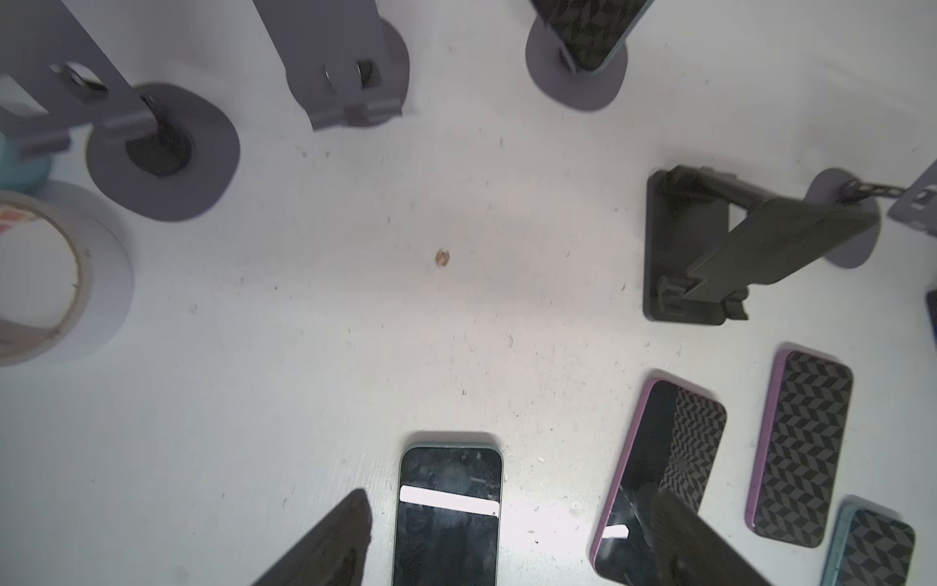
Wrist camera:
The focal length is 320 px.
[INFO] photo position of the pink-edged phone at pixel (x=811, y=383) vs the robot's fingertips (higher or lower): higher
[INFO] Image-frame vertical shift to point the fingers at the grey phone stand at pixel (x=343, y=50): up
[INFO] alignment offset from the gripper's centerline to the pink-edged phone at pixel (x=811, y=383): right 10.4in, down 3.2in
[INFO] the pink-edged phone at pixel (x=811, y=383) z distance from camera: 11.0in
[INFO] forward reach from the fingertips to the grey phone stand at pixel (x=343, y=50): 6.8in
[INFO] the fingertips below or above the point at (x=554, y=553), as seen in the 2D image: above
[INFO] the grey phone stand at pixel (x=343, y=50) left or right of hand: left
